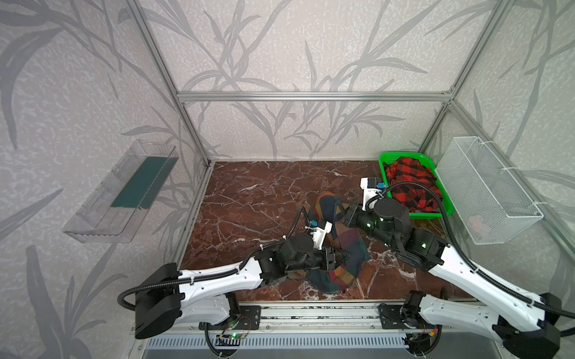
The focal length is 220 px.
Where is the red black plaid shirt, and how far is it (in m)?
(398, 171), 1.104 m
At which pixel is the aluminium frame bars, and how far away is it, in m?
(455, 110), 0.970 m
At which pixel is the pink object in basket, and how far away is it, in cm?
(476, 222), 75.6 cm
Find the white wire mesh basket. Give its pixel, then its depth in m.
(485, 206), 0.806 m
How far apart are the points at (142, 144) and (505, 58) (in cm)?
128.4
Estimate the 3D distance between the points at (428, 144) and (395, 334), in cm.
89.8
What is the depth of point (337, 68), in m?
0.908
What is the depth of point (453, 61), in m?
0.884
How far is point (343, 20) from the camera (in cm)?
77.4
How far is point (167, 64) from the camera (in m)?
0.874
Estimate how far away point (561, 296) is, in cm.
58.3
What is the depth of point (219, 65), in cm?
88.9
